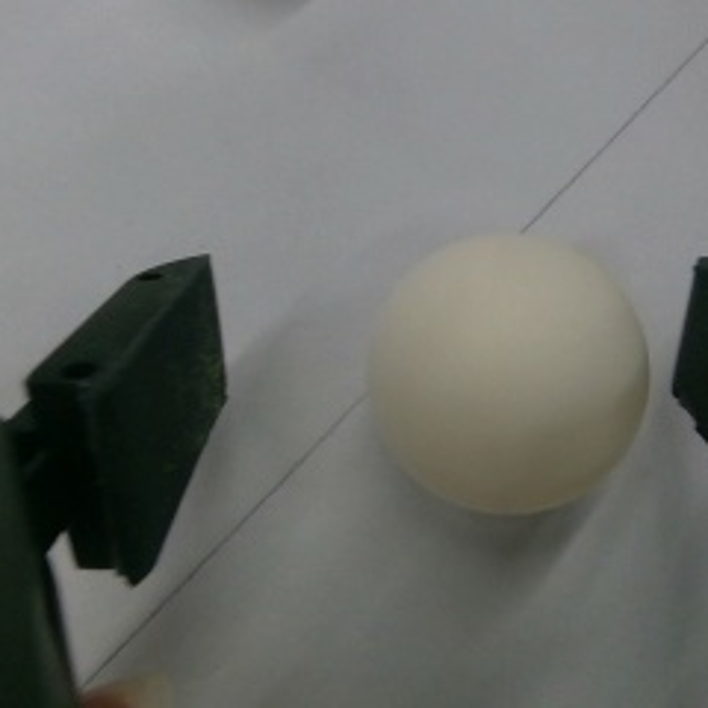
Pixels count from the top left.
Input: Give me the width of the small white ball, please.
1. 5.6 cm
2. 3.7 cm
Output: 2
